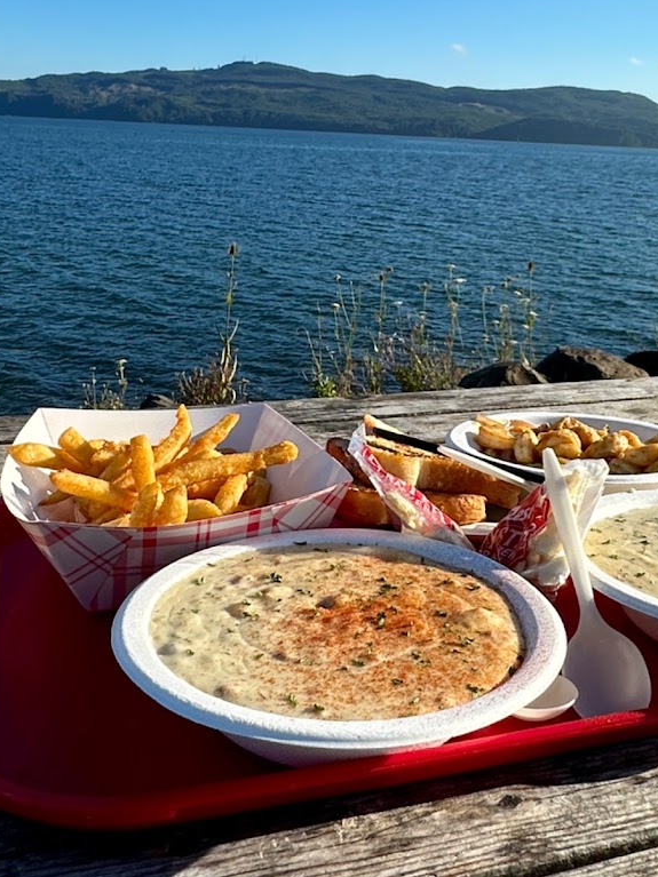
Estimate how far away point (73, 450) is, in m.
0.480
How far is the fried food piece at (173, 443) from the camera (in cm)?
48.7
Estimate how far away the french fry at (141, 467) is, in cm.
43.2
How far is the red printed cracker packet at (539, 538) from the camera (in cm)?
40.6
